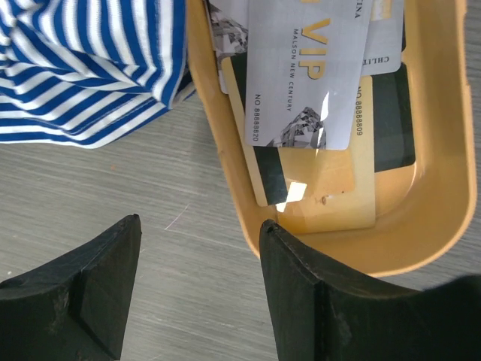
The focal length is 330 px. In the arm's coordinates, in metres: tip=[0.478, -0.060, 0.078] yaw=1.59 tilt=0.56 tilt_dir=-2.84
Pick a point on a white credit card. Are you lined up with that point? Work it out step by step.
White credit card: at (307, 33)
Spot straight below the gripper: (216, 182)
Error right in the picture ≈ 0.046 m
Error up in the picture ≈ 0.083 m
Picture right, in the arm's axes = (cos(yaw), sin(yaw)) = (cos(1.59), sin(1.59)) = (-0.019, 1.000)
Picture up, in the arm's axes = (-sin(yaw), cos(yaw)) = (-1.000, -0.019)
Move = error right × picture right + error up × picture up = 0.046 × (-0.019, 1.000) + 0.083 × (-1.000, -0.019) = (-0.084, 0.044) m
New position = tip + move = (0.478, -0.060) + (-0.084, 0.044) = (0.394, -0.016) m
Distance to move = √((-0.084)² + 0.044²) = 0.095 m
Lined up (within 0.02 m)? 0.095 ≥ 0.02, so no
